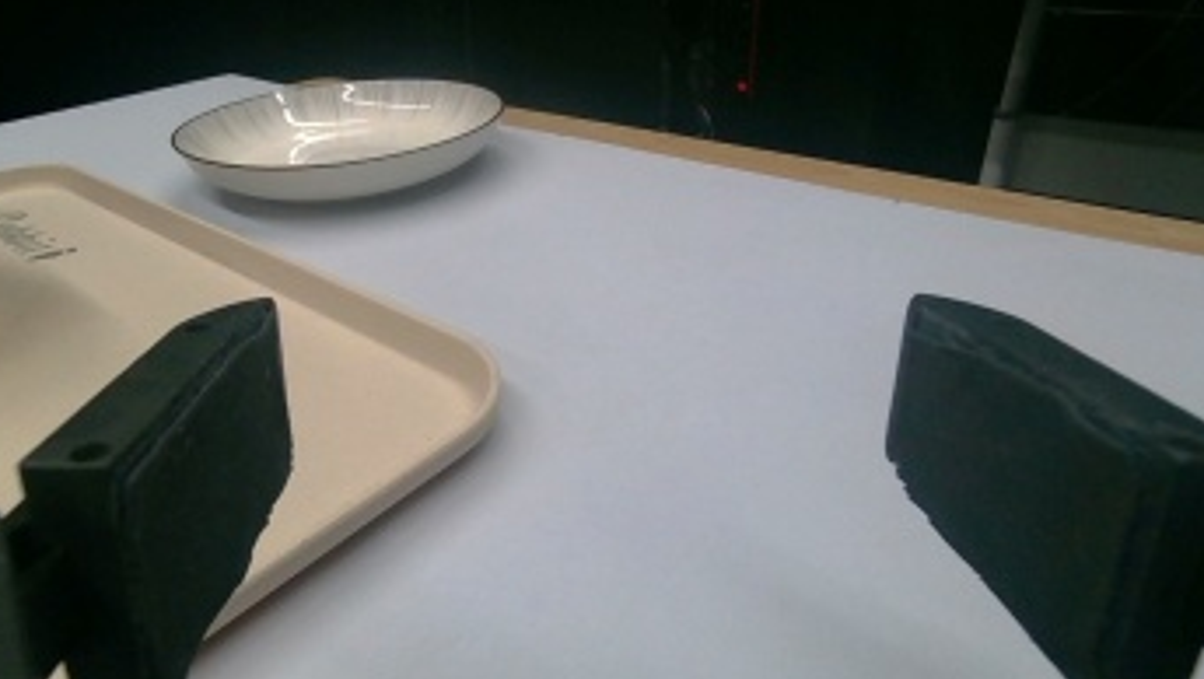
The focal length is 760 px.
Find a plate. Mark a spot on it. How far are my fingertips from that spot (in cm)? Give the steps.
Where the fingertips would meet: at (580, 330), depth ≈ 11.2 cm
Plate: at (344, 131), depth ≈ 48.1 cm
Ahead = object depth - fingertip depth = 48.1 - 11.2 = 36.9 cm
Right of the fingertips ≈ -12.0 cm
Down from the fingertips ≈ -10.4 cm
Straight-line distance = sqrt(ahead^2 + right^2 + down^2) = sqrt(36.9^2 + (-12.0)^2 + (-10.4)^2) = 40.2 cm
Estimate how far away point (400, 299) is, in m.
0.291
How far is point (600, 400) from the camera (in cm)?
22.8
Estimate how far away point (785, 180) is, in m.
0.388
